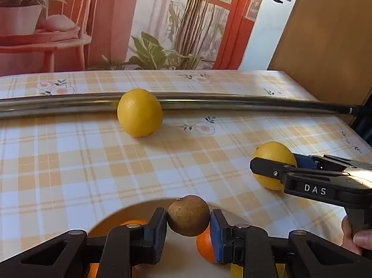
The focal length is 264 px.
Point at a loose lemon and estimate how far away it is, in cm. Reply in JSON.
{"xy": [140, 113], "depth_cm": 30.5}
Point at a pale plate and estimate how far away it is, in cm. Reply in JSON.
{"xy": [121, 216], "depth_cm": 21.3}
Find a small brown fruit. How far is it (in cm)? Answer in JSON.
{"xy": [187, 214], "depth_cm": 13.9}
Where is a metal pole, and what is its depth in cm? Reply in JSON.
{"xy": [27, 110], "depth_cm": 29.6}
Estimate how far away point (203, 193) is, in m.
0.293
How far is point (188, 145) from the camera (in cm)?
34.9
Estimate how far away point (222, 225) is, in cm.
12.0
